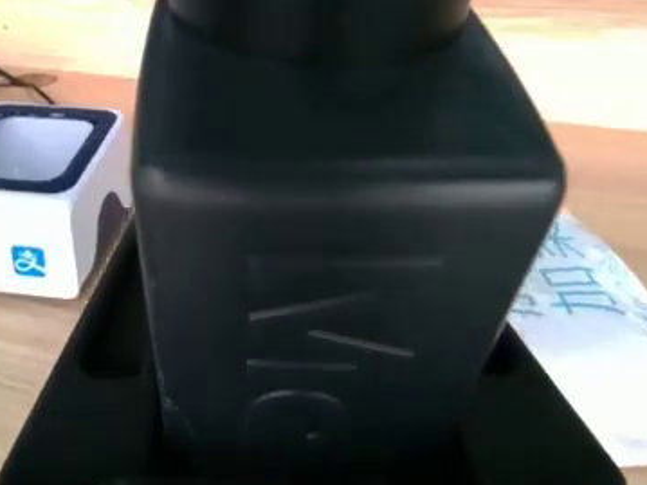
Give me the depth of point [323, 417]. Report lengths in inches. Just the number.
Answer: 2.8
Give me the depth of point [327, 368]. Report lengths in inches. Just the number.
Answer: 2.6
Give me the depth of the scanner located at [15, 195]. Report lengths in inches. Just the number.
Answer: 10.7
Give me the depth of point [536, 65]. Report lengths in inches. Just the number.
Answer: 21.7
